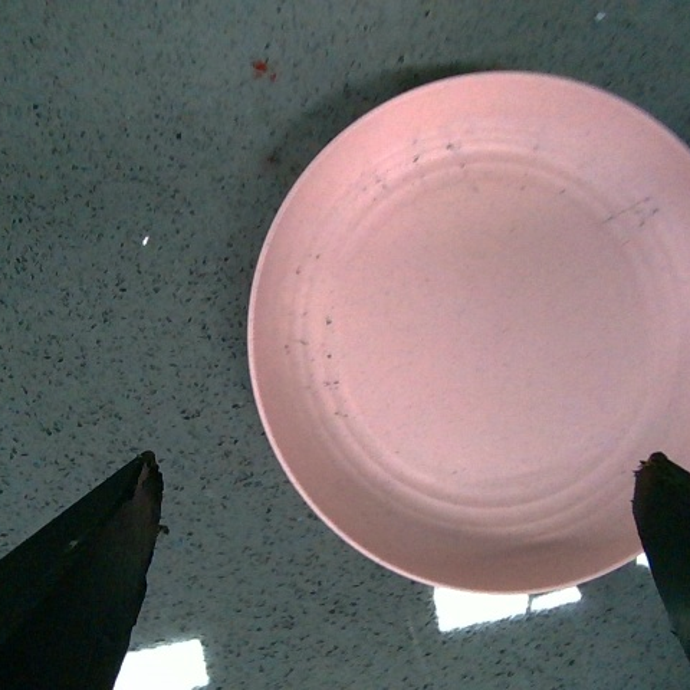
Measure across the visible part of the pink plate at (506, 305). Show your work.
True span ≈ 22.5 cm
Opposite edges: (504, 74), (504, 591)
Span in pixels = 591 - 74 = 517 px
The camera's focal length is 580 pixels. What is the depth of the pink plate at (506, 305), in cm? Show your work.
Depth = focal length × true span / span in pixels = 580 × 22.5 / 517 = 25.2 cm
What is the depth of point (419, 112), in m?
0.25
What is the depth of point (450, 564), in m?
0.25
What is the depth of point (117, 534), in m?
0.08
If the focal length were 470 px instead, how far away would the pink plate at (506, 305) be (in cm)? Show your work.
Depth = focal length × true span / span in pixels = 470 × 22.5 / 517 = 20.5 cm
